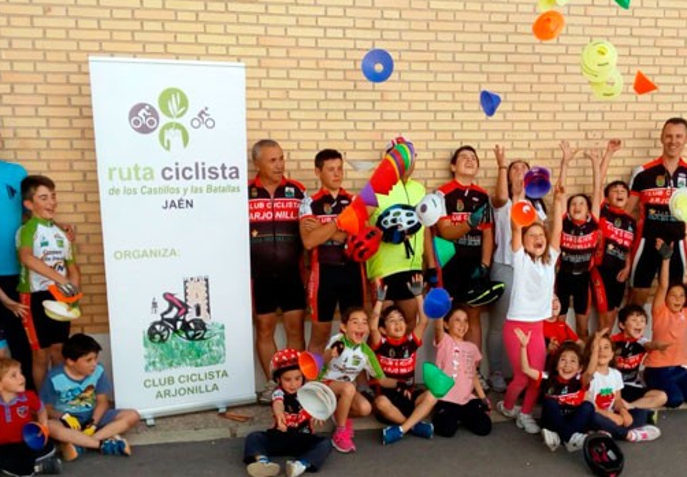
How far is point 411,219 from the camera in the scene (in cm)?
588

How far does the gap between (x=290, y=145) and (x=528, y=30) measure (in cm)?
251

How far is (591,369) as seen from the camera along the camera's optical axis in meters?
5.58

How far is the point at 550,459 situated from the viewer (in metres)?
5.07

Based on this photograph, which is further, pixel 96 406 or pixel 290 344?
pixel 290 344

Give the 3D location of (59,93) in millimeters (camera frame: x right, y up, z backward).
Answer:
(-2337, 1185, -6016)

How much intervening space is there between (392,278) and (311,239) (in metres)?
0.79

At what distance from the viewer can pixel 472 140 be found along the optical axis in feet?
22.4

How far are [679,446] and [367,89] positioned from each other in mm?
3921

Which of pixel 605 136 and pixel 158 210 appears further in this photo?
pixel 605 136

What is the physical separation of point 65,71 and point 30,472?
3.18 m

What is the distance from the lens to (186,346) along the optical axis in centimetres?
581

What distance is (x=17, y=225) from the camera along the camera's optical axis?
567 cm

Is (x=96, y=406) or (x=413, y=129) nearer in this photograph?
(x=96, y=406)

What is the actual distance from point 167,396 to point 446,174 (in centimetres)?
321

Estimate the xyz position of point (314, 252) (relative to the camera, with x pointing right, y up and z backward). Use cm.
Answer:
(-25, -12, -614)

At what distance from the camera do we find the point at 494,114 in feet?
22.4

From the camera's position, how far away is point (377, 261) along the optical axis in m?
6.12

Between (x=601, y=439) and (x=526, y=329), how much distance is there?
1.31 metres

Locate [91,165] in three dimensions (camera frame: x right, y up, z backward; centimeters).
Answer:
(-213, 62, -615)

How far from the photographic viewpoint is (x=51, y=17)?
19.5ft
